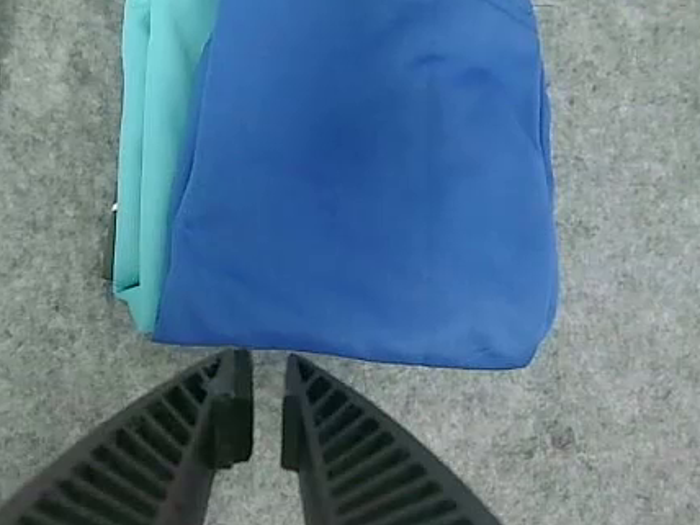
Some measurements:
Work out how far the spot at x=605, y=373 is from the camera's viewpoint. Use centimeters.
37.2

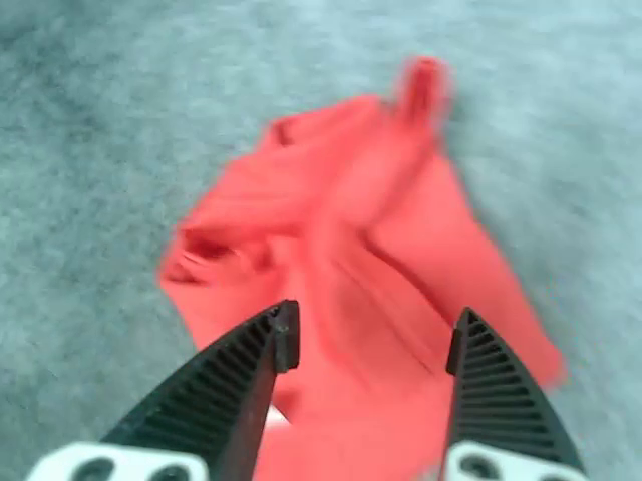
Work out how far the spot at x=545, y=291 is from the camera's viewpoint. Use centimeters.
21.2

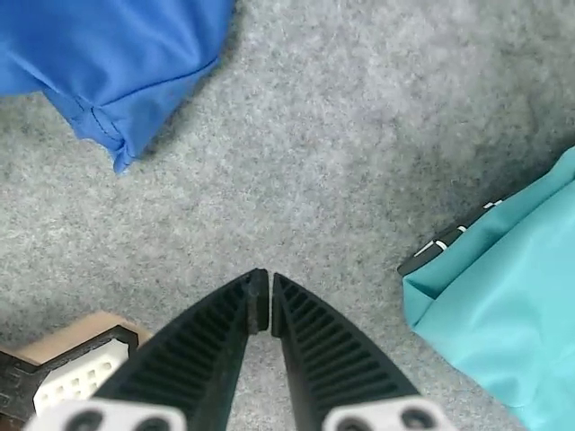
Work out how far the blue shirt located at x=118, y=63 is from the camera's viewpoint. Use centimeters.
19.5

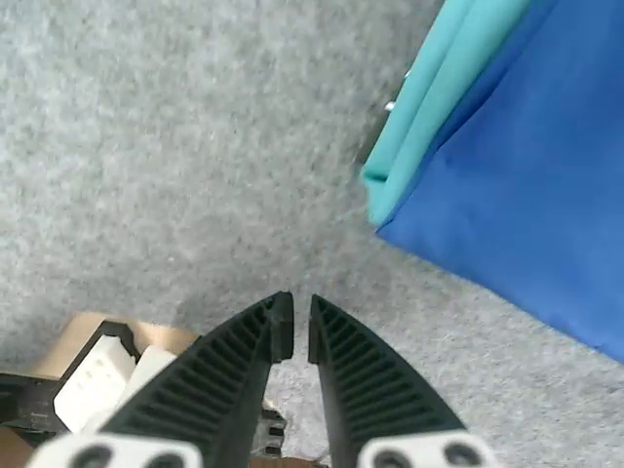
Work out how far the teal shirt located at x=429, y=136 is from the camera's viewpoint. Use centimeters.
17.1

